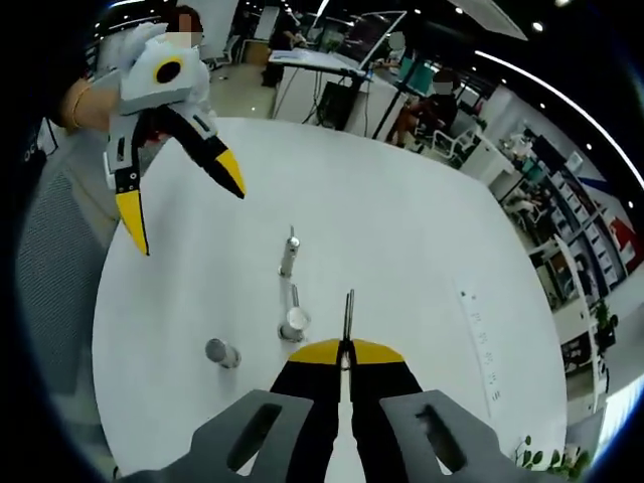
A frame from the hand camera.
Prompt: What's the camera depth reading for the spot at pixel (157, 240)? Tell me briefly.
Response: Around 208 mm.

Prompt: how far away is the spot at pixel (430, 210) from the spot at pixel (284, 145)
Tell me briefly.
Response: Looks like 351 mm.

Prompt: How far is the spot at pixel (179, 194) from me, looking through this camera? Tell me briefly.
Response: Its depth is about 257 mm.

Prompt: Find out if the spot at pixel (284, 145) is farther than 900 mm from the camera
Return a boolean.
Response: False

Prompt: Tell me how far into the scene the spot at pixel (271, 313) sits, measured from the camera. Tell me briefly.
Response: Roughly 219 mm from the viewpoint.

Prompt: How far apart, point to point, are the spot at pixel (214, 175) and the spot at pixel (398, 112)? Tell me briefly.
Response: It's about 2128 mm.

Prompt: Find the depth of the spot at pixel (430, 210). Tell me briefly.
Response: I'd estimate 446 mm.

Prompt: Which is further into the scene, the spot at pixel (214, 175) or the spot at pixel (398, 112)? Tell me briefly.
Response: It would be the spot at pixel (398, 112).

